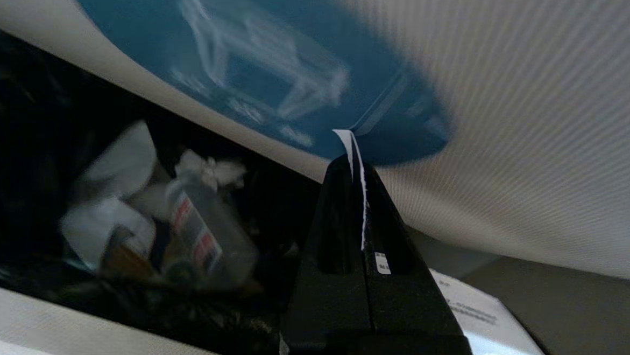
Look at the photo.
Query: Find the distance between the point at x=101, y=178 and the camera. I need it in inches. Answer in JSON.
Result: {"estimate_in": 13.4}
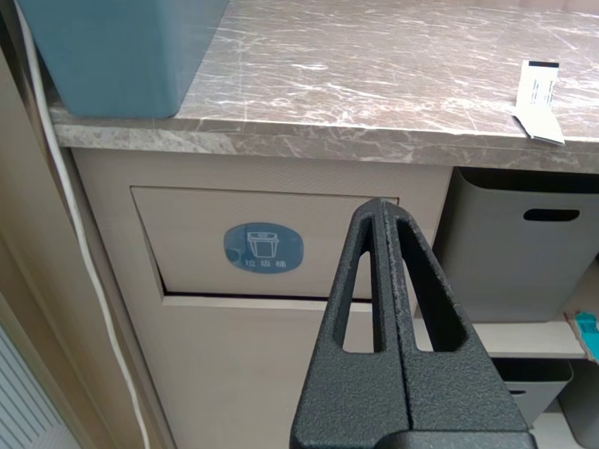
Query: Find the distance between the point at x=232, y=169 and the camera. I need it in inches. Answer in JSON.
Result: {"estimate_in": 20.0}
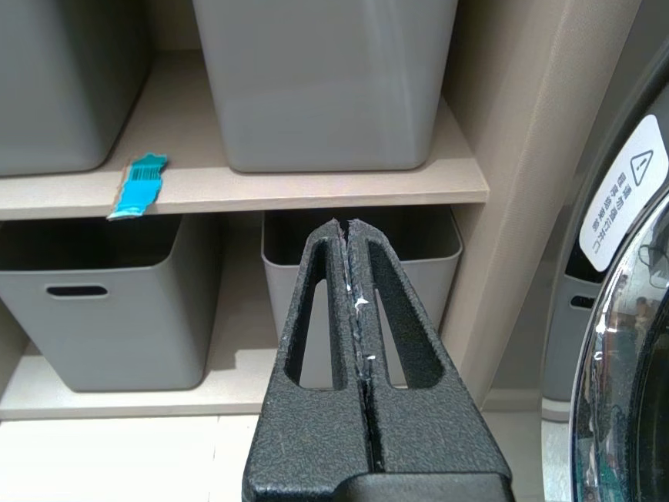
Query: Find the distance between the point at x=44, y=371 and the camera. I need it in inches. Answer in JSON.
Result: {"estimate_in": 32.5}
